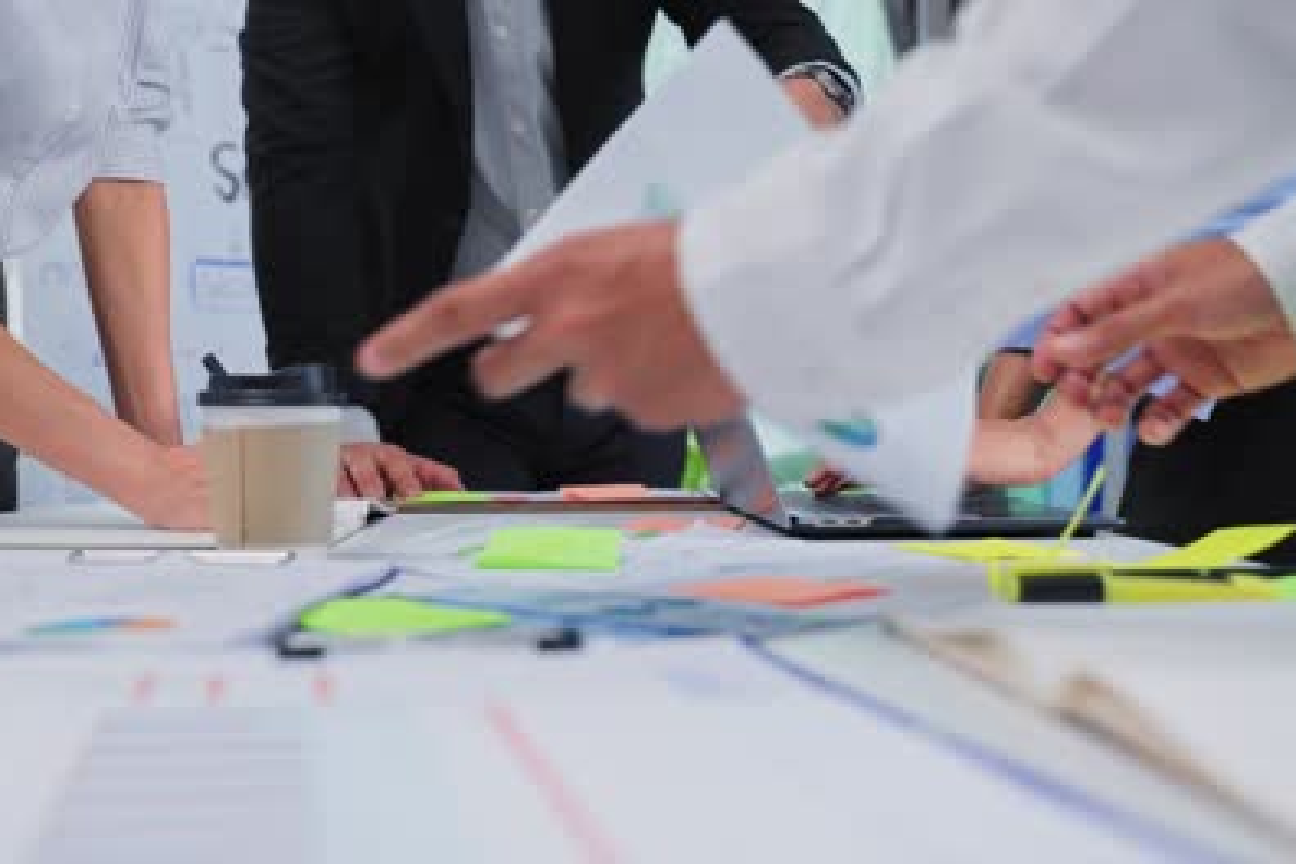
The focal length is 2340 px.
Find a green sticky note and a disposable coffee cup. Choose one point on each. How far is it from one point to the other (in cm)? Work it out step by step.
Green sticky note: at (394, 616), depth ~ 100.8 cm
Disposable coffee cup: at (273, 456), depth ~ 131.9 cm
Offset in the image plane ~ 11.0 cm
Depth offset = 131.9 - 100.8 = 31.1 cm
Total distance = sqrt(offset in the image plane**2 + depth offset**2) = sqrt(11.0**2 + 31.1**2) = 33.0 cm
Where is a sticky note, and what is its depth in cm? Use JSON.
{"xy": [780, 590], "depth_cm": 107.8}
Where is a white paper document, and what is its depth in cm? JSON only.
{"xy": [711, 162], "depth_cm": 113.0}
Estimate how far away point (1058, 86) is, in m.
0.91
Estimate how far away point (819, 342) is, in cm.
92.9
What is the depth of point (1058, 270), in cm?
93.2
